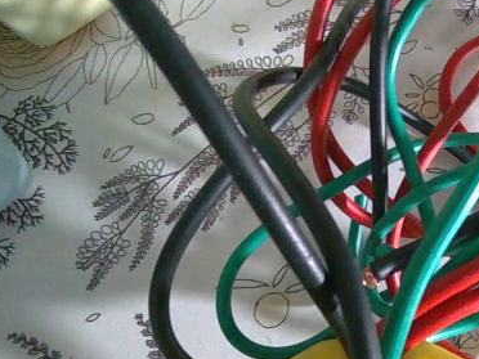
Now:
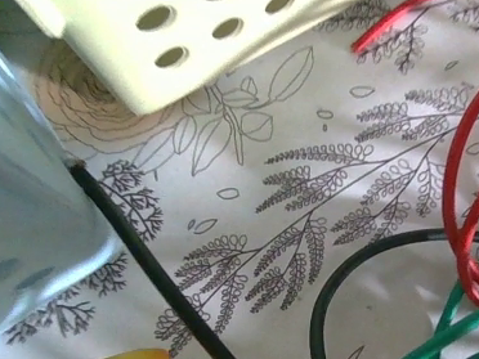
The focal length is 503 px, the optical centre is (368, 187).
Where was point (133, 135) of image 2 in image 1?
[43, 70]
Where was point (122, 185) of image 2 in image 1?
[35, 121]
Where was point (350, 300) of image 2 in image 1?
hidden
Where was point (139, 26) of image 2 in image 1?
out of view
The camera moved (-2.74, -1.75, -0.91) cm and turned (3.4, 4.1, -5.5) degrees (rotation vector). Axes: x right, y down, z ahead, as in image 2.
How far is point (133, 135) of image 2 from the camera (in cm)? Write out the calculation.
Same point in image 1: (43, 70)
Lens distortion: small
With the camera's turn undone = (43, 70) rotated by (-3.4, -4.1, 5.5) degrees = (7, 63)
Parallax in x = 7 − 133 = -126 px
Pixels from centre = 7 − 368 = -361 px
Depth = (focal length × move right − pixels from centre × move ahead) / parallax = (503 × (-2.74) − (-361) × (-0.91)) / (-126) = (-1378.22 − 328.51) / (-126) = -1706.73 / (-126) = 13.5 cm
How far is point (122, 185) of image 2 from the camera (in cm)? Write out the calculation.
Same point in image 1: (35, 121)
Lens distortion: too large to triangulate
Depth by eye ≈ 12.9 cm
